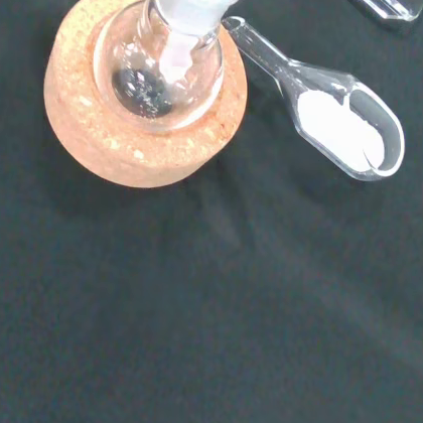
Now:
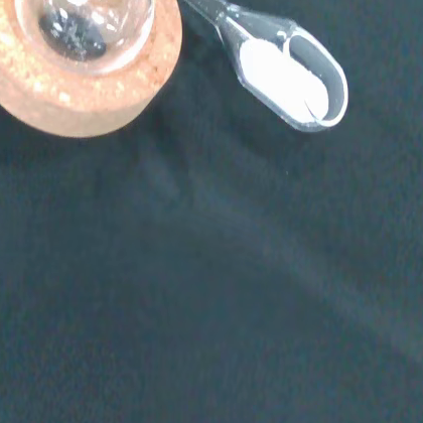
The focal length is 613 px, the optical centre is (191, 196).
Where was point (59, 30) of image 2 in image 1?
[133, 90]
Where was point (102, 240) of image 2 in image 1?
[167, 288]
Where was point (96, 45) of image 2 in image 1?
[166, 103]
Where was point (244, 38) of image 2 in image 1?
[302, 90]
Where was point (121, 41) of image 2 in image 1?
[191, 99]
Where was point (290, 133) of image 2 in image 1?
[346, 181]
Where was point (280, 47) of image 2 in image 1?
[340, 100]
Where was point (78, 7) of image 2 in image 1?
[150, 67]
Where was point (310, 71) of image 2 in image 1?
[366, 120]
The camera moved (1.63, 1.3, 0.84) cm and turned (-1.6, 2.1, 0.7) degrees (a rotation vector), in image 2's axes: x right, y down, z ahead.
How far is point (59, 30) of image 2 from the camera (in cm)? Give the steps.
Same point in image 1: (133, 90)
Lens distortion: small
With the camera's turn undone = (133, 90) rotated by (1.6, -2.1, -0.7) degrees = (108, 73)
Disparity in x = 108 - 59 = 49 px
Pixels from centre = 108 - 191 = -83 px
Depth = (focal length * move right - pixels from centre * move ahead) / disparity = (613 * 1.63 - (-83) * 0.84) / 49 = (999.19 - (-69.72)) / 49 = 1068.91 / 49 = 21.8 cm
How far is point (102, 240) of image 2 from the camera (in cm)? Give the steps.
Same point in image 1: (167, 288)
Lens distortion: small
With the camera's turn undone = (167, 288) rotated by (1.6, -2.1, -0.7) degrees = (146, 271)
Disparity in x = 146 - 102 = 44 px
Pixels from centre = 146 - 191 = -45 px
Depth = (focal length * move right - pixels from centre * move ahead) / disparity = (613 * 1.63 - (-45) * 0.84) / 44 = (999.19 - (-37.8)) / 44 = 1036.99 / 44 = 23.6 cm
